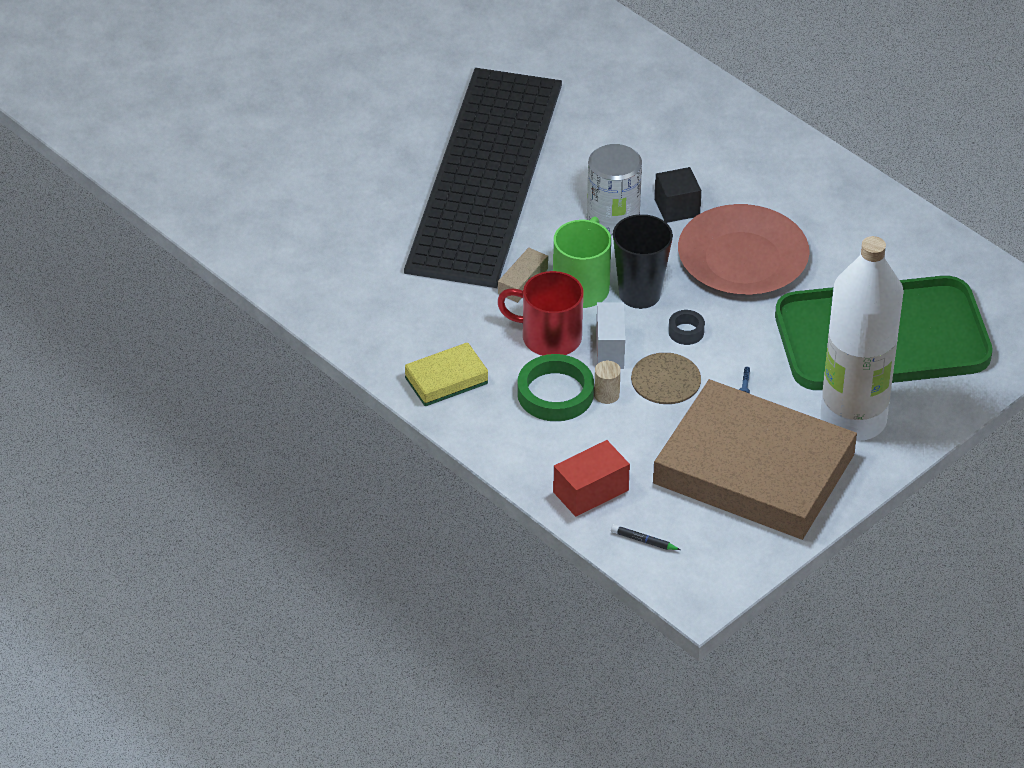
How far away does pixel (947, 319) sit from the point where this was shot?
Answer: It's roughly 14.6 feet from the lens.
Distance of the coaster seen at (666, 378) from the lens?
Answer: About 14.3 feet.
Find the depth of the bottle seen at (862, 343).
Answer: Somewhere near 13.6 feet.
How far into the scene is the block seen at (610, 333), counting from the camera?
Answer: 14.2 feet from the camera.
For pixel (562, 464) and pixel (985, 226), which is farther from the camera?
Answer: pixel (985, 226)
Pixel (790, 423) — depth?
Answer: Depth: 13.9 feet.
